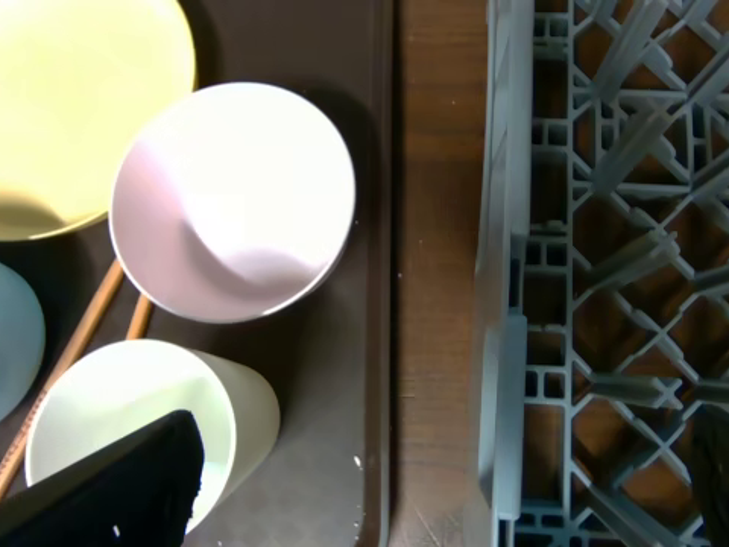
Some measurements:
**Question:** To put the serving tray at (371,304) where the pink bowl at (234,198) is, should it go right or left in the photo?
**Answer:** left

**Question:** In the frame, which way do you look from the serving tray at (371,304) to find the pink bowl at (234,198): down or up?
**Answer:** up

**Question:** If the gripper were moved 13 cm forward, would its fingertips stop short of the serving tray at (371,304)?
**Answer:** yes

